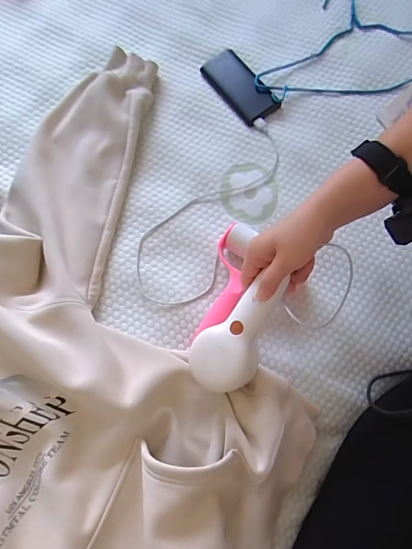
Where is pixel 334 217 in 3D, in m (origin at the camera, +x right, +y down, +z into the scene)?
(0.136, -0.057, 0.394)

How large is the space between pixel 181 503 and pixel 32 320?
11.08 inches

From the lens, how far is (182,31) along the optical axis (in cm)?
74.6

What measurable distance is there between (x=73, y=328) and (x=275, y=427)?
0.898 ft

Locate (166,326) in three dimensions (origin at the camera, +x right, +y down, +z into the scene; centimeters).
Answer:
(-5.2, 7.7, 54.2)

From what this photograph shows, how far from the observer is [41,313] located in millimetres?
492

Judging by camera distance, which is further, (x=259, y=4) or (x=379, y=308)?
(x=259, y=4)

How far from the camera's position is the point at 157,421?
1.509 ft

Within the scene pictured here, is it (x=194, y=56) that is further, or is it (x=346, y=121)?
(x=194, y=56)

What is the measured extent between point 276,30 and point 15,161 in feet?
1.624

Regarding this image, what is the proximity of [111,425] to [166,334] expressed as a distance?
0.460ft

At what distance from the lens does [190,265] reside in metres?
0.577

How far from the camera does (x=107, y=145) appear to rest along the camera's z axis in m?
0.642

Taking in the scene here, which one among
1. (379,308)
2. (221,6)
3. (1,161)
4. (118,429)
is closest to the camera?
(118,429)

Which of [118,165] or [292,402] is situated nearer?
[292,402]

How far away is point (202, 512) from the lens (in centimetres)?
39.4

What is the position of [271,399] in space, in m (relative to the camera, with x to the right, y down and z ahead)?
(0.081, 0.154, 0.444)

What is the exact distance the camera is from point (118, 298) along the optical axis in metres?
0.567

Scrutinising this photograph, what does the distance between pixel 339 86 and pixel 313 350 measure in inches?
17.82

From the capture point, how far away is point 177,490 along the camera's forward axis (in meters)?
0.384

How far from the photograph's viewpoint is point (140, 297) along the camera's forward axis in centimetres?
56.1

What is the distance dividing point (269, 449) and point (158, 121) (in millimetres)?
545

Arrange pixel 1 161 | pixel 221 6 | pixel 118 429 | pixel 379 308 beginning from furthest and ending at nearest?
pixel 221 6 → pixel 1 161 → pixel 379 308 → pixel 118 429
